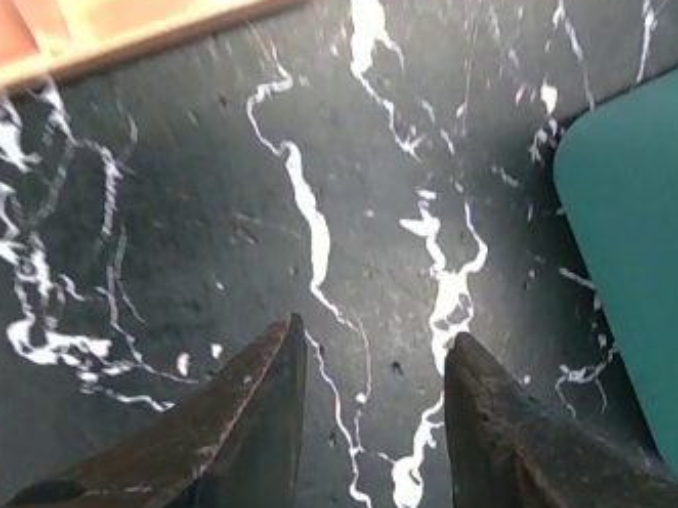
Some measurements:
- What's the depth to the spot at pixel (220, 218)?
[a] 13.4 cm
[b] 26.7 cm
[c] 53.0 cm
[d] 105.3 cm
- b
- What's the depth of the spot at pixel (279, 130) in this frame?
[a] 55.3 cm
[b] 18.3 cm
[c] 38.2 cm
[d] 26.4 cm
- d
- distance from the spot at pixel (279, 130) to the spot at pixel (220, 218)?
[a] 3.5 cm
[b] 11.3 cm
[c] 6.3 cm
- a
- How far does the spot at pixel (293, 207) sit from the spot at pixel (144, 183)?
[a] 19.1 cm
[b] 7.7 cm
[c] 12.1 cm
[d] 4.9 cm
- d
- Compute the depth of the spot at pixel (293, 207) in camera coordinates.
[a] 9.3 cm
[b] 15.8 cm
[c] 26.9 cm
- c
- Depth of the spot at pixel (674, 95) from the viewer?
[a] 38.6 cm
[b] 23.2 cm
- b
